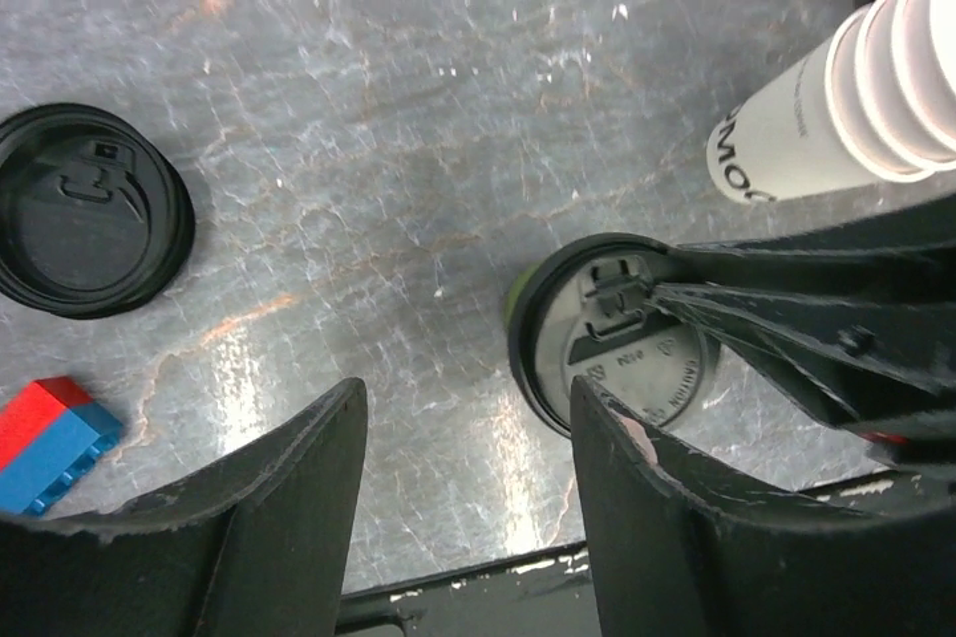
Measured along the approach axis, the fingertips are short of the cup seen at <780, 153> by 19.3 centimeters.
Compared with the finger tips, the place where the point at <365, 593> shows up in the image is lower.
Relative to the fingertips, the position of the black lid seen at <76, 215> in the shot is higher.
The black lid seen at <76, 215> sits 22.3 centimeters from the gripper's fingertips.
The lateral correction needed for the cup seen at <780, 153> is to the right.
